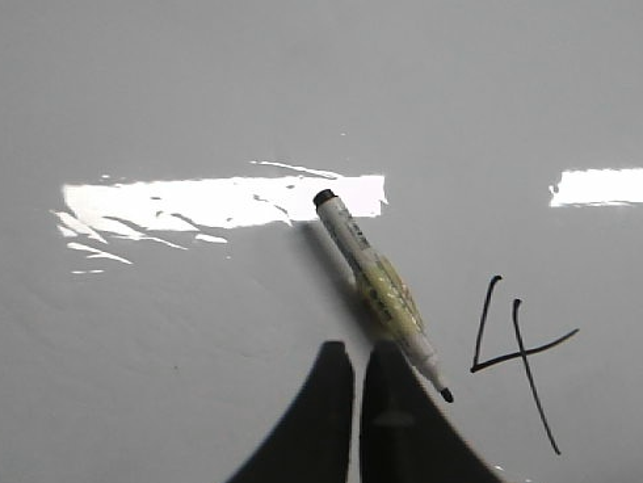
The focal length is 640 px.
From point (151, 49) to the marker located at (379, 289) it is 190 mm.
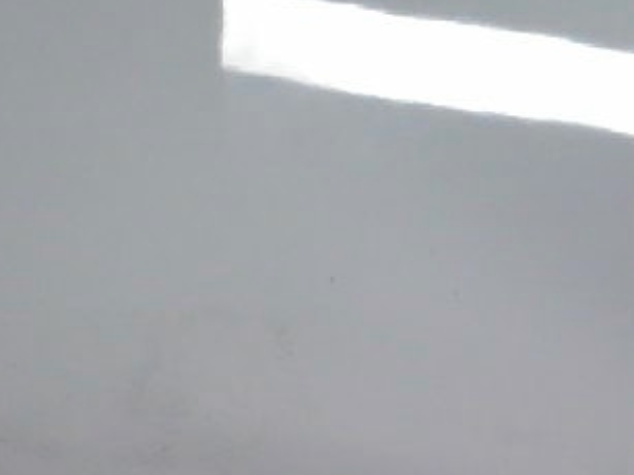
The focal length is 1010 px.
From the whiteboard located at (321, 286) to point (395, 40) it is 71 mm.
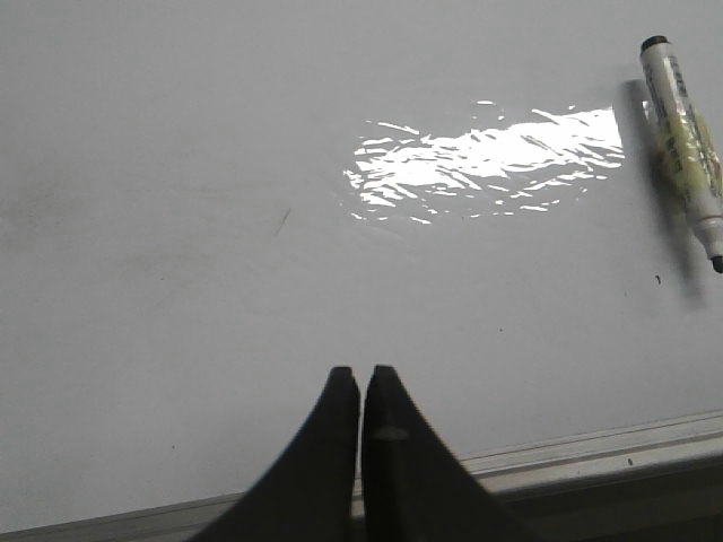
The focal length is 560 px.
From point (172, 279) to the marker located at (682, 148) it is 256 mm.
